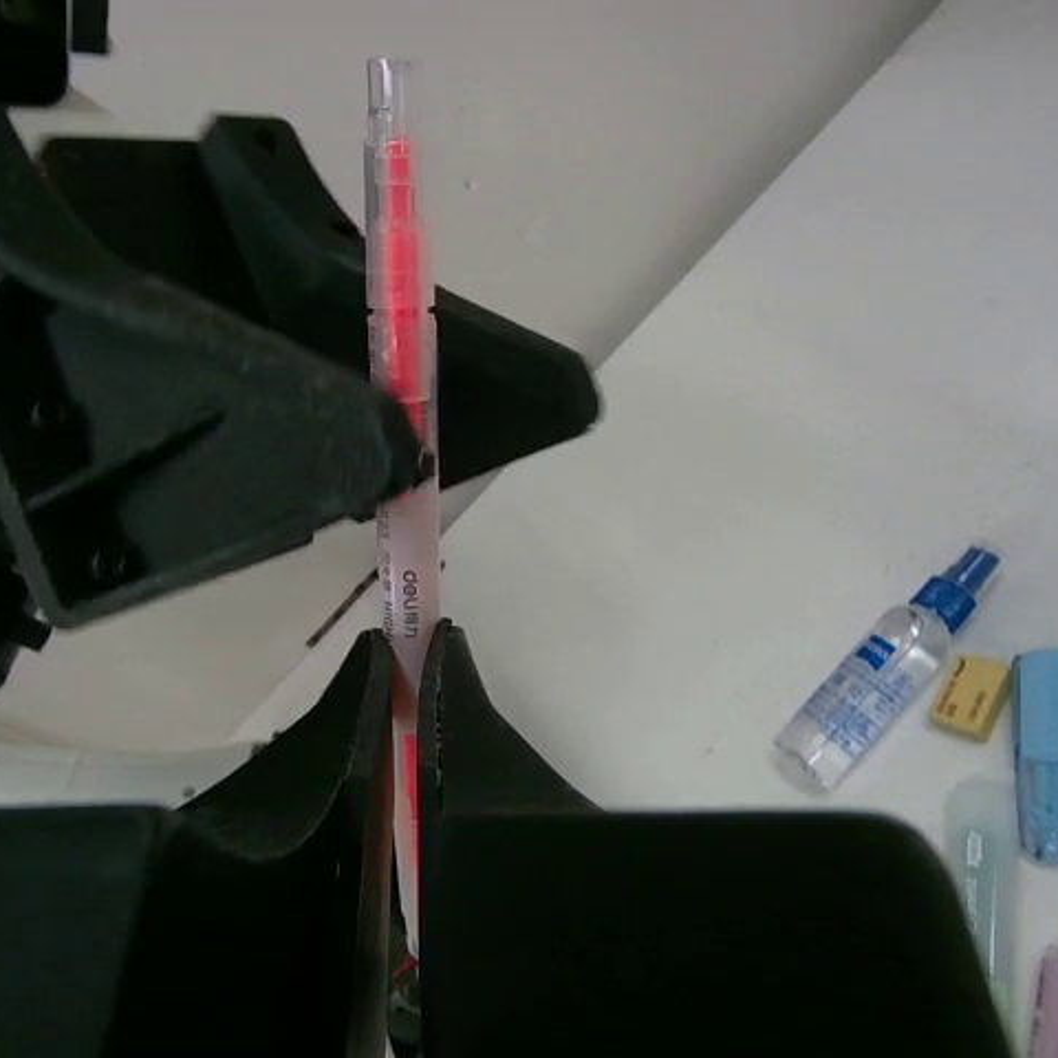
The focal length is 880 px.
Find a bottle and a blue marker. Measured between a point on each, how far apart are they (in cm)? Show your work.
Bottle: pixel (902, 651), depth ≈ 37.7 cm
Blue marker: pixel (1050, 677), depth ≈ 34.4 cm
Difference across the image ≈ 4.3 cm
Depth difference = 37.7 - 34.4 = 3.3 cm
Total distance = sqrt(difference across the image^2 + depth difference^2) = sqrt(4.3^2 + 3.3^2) = 5.4 cm
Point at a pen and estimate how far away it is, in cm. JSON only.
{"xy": [397, 276], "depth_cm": 12.3}
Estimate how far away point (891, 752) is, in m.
0.384
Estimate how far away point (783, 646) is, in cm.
45.0
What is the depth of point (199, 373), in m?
0.140
